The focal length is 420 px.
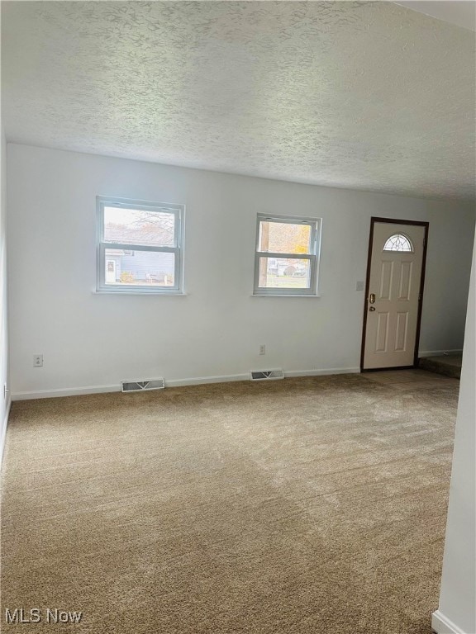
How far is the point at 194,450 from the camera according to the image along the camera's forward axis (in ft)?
10.2

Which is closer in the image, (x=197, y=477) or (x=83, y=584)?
(x=83, y=584)

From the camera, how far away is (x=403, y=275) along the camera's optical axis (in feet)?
19.6

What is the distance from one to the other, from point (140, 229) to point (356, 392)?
305cm

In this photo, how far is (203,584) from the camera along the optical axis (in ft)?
5.89

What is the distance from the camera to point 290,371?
5367 millimetres

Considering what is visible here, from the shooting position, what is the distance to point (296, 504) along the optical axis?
243 cm

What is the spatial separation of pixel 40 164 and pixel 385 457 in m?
3.95

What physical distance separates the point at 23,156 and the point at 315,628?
418cm

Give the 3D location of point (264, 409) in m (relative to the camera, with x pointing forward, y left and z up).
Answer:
(4.09, -0.26, -0.91)

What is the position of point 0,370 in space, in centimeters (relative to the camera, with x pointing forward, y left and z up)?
(284, 163, -37)

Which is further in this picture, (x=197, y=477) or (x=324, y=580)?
(x=197, y=477)

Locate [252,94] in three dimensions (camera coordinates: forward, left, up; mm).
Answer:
(2459, -86, 1320)

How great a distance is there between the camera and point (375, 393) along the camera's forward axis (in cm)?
482

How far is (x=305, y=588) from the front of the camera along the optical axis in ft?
5.87

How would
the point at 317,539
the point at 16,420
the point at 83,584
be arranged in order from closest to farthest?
the point at 83,584 → the point at 317,539 → the point at 16,420

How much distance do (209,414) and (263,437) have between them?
69 cm

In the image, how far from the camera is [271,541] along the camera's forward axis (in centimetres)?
209

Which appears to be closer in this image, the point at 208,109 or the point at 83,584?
the point at 83,584

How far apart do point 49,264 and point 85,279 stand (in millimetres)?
354

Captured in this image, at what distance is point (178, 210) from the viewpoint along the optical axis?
4586mm

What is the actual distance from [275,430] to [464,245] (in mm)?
4740

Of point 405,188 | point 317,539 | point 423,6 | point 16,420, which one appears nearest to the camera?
point 423,6
